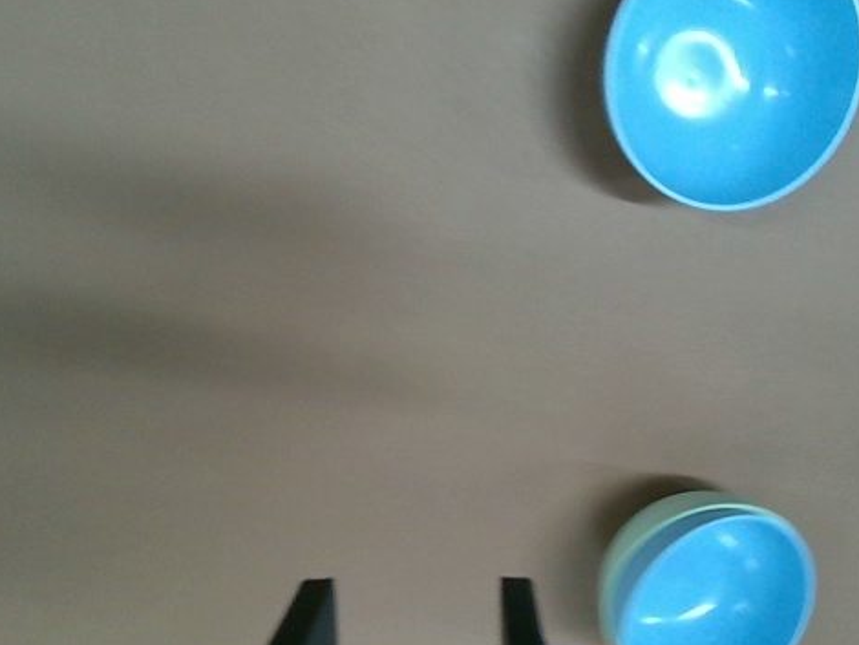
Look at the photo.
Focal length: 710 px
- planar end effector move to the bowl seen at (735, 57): Right 0.158 m; up 0.201 m.
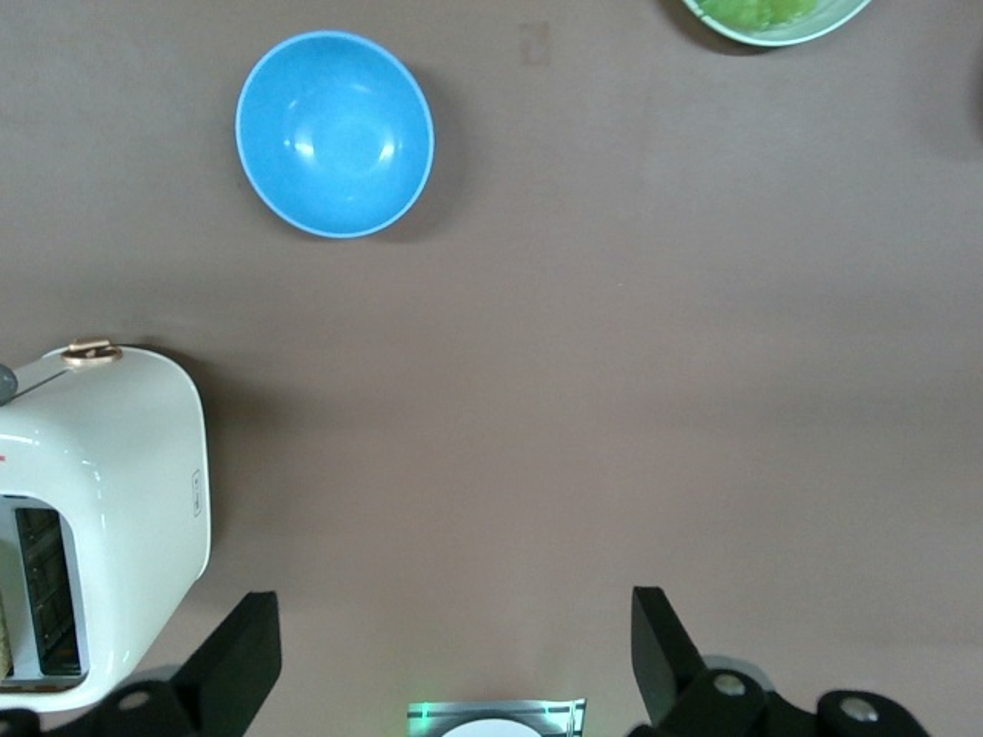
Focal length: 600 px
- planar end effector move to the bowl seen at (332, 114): Left 0.113 m; up 0.232 m.
